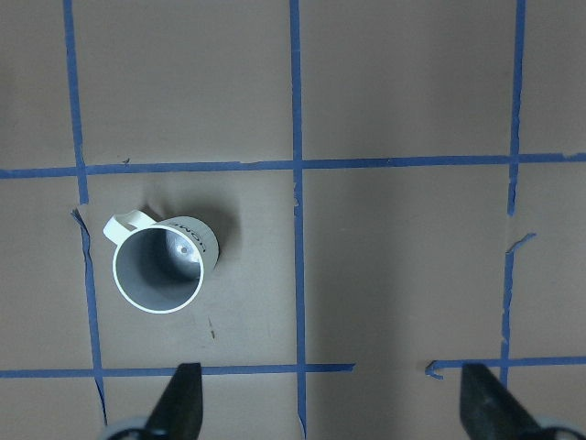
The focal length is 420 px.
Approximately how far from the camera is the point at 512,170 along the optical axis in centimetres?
47.3

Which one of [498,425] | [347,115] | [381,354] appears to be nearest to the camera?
[498,425]

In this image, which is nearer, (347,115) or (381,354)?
(347,115)

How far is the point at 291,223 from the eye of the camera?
1.576 feet

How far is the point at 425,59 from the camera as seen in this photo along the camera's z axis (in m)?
0.457

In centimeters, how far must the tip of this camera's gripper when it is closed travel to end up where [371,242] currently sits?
33.3

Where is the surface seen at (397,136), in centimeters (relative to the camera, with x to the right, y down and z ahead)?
(11.3, -9.4, 46.8)

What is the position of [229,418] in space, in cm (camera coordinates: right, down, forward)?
(-8.0, 23.7, 51.1)

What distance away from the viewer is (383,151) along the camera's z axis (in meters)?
0.470

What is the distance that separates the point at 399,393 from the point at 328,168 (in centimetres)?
28.1

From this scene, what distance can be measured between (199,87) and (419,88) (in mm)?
239

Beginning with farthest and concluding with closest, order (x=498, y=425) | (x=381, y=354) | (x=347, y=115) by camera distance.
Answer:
(x=381, y=354) > (x=347, y=115) > (x=498, y=425)

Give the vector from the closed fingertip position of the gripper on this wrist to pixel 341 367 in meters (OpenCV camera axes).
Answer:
(0.042, 0.115, 0.343)

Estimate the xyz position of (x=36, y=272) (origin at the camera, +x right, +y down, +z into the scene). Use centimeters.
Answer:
(-29.7, 5.8, 48.6)

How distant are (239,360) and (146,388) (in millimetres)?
116

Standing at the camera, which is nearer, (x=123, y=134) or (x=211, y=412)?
(x=123, y=134)

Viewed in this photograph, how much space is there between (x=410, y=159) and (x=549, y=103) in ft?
0.534

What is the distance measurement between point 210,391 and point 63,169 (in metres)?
0.306

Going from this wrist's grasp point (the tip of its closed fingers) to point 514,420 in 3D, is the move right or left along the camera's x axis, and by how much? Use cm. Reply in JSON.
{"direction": "right", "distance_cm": 4.5}

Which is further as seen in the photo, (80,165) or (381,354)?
(381,354)

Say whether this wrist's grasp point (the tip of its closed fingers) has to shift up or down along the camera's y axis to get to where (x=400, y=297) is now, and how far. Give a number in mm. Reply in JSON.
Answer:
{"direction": "down", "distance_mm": 30}

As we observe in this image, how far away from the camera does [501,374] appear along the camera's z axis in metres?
0.504

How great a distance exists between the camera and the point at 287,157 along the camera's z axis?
47.0 cm

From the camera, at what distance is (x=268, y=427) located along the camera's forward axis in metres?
0.513

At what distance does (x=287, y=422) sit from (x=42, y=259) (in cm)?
34.4

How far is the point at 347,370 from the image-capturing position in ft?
1.652

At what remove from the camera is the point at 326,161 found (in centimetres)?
47.1
